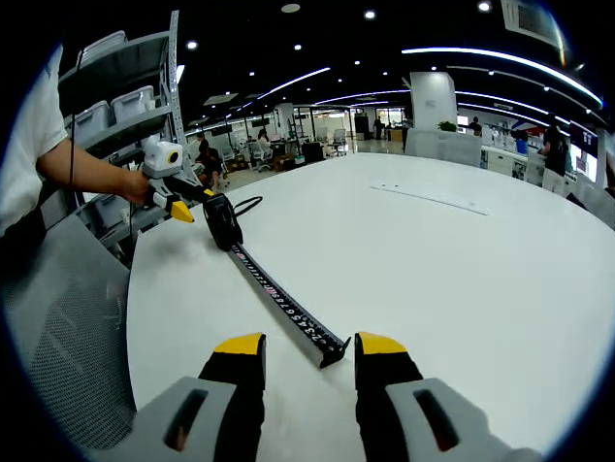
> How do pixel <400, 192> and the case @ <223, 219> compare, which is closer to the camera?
the case @ <223, 219>
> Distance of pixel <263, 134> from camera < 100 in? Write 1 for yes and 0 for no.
0
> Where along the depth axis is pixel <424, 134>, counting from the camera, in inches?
34.9 in
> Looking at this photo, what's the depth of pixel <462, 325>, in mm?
130 mm
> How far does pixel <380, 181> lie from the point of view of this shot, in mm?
542 mm
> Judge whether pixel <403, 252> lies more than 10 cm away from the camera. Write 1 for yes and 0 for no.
1
